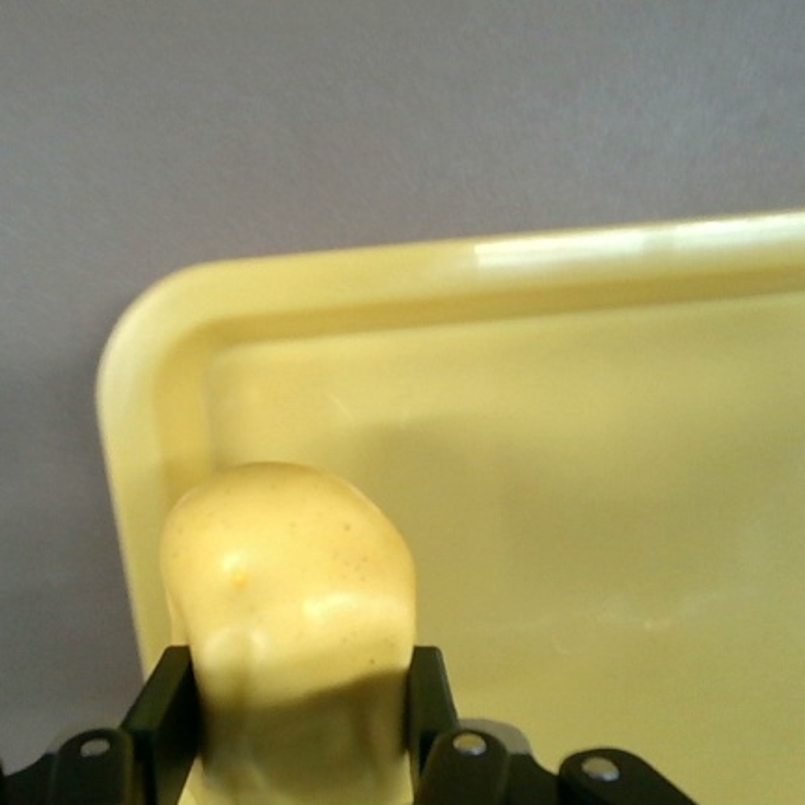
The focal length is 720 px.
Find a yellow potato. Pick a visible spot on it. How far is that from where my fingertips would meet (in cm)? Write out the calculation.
Where the fingertips would meet: at (303, 717), depth: about 16.4 cm
Yellow potato: at (287, 586), depth: about 13.5 cm
Forward = object depth - fingertip depth = 13.5 - 16.4 = -2.9 cm
Right of the fingertips: about -0.1 cm
Down from the fingertips: about -3.6 cm
Total distance = sqrt(forward^2 + right^2 + down^2) = sqrt((-2.9)^2 + (-0.1)^2 + (-3.6)^2) = 4.6 cm
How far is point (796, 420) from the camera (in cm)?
22.1
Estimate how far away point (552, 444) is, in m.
0.217
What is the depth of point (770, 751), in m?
0.245
